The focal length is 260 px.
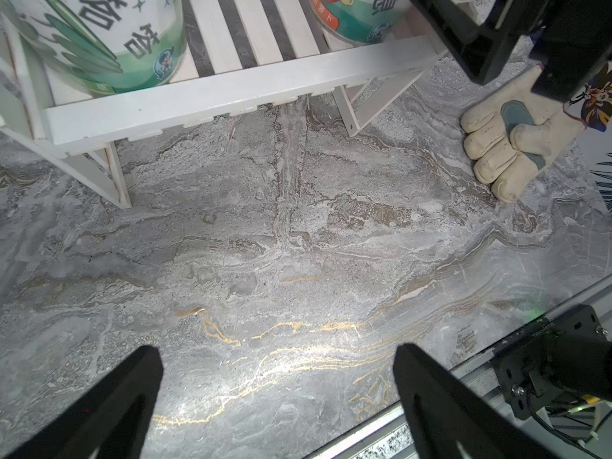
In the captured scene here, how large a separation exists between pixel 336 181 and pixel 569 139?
43.5 centimetres

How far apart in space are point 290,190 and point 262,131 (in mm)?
77

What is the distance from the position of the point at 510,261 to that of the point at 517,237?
3.9cm

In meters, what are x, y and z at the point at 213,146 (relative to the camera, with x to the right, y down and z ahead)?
(-0.108, -0.091, 0.282)

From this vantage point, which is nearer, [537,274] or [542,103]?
[537,274]

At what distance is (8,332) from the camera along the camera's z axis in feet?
0.657

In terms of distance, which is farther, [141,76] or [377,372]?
[377,372]

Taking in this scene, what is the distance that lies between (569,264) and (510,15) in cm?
46.6

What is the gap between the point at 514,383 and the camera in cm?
36.1

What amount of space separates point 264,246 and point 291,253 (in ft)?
0.104

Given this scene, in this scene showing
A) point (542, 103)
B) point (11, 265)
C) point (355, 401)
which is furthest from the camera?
point (542, 103)

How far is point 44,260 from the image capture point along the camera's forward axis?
0.704 ft

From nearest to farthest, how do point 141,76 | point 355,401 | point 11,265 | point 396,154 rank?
1. point 141,76
2. point 11,265
3. point 355,401
4. point 396,154

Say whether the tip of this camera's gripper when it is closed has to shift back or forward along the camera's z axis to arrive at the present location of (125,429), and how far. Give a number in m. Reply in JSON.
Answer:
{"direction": "back", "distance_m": 0.020}

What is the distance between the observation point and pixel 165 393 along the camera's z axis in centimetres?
23.7

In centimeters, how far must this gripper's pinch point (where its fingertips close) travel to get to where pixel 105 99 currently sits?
15.0

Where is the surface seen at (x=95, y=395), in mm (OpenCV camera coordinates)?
(-57, 42, 66)

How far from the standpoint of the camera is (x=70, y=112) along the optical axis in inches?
4.63

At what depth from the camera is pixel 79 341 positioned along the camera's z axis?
0.217 m

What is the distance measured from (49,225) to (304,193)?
26.1cm

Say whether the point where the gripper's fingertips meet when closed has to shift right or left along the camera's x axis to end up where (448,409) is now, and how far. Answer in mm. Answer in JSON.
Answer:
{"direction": "right", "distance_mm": 49}

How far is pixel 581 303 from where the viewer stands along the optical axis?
43.3 cm

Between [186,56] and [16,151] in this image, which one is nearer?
[186,56]

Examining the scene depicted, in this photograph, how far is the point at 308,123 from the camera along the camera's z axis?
328mm

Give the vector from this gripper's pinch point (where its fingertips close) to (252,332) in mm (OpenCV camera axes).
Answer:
(-47, 55, 174)

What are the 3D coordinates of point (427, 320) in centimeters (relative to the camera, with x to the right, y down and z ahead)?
(14.8, 10.5, 34.5)

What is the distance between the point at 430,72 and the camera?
0.410 m
